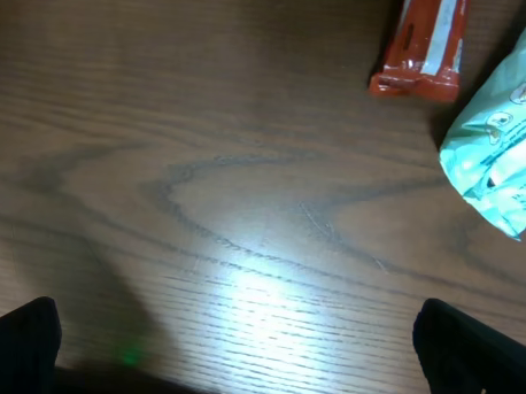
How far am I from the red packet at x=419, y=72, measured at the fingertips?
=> 19.8 cm
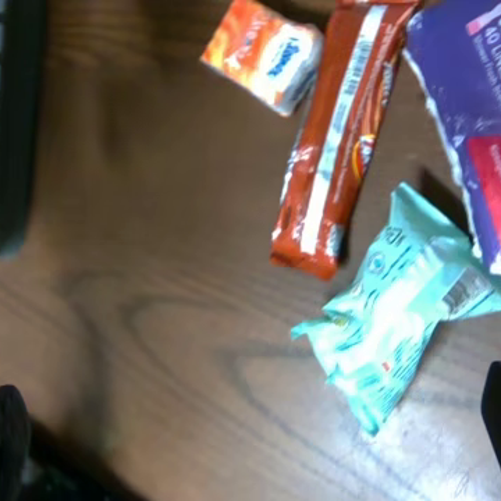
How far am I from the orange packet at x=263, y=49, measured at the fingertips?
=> 24.5 cm
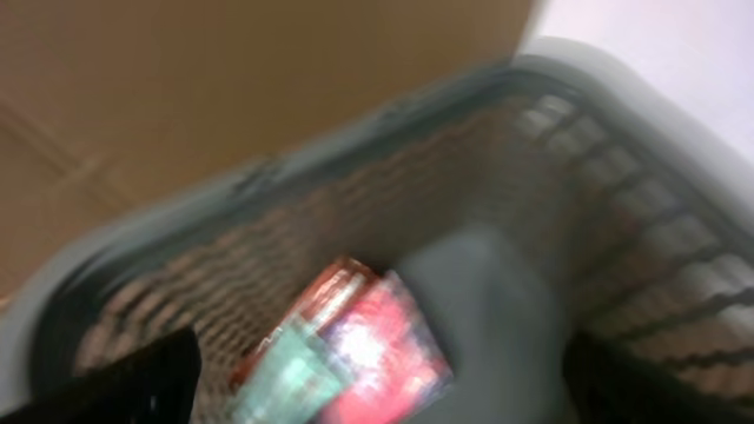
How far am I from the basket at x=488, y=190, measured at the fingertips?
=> 35.1 cm
